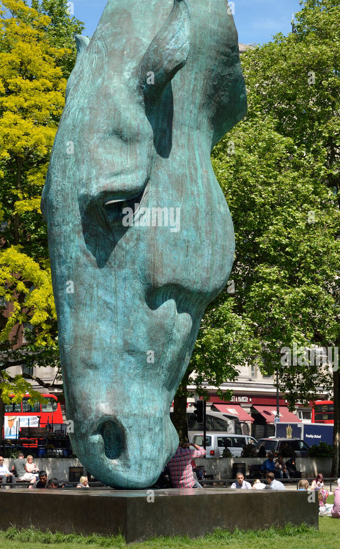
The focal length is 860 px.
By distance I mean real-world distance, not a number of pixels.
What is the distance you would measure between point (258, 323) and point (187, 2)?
58.1 ft

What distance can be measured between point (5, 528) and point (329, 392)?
84.9 feet

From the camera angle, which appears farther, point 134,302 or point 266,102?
point 266,102

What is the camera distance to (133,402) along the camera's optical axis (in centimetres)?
924

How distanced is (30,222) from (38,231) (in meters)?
0.38

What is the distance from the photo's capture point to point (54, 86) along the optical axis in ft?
91.6

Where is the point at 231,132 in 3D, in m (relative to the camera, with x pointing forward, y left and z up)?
(27.79, -2.01, 4.62)

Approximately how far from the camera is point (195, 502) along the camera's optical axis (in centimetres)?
946

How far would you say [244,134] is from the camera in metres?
27.7

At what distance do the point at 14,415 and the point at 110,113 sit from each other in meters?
35.1

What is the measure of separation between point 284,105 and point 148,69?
23527 millimetres

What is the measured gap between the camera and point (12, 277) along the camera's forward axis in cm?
2591

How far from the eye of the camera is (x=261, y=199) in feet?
87.4

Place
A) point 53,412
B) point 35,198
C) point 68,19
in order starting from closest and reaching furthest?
1. point 35,198
2. point 68,19
3. point 53,412

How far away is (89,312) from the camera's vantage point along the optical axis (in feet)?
30.5

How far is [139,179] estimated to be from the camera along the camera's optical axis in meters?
9.27

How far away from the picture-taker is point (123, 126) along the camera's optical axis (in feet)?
30.7

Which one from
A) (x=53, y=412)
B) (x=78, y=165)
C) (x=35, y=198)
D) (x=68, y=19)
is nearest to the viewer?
(x=78, y=165)

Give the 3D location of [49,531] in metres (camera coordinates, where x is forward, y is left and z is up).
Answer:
(9.56, 1.33, -2.83)

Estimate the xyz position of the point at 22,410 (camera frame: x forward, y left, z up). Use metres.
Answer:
(43.95, 7.51, -6.95)

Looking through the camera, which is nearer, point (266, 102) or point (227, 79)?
point (227, 79)

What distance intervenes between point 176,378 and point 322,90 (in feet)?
73.9

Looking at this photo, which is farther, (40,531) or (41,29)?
(41,29)
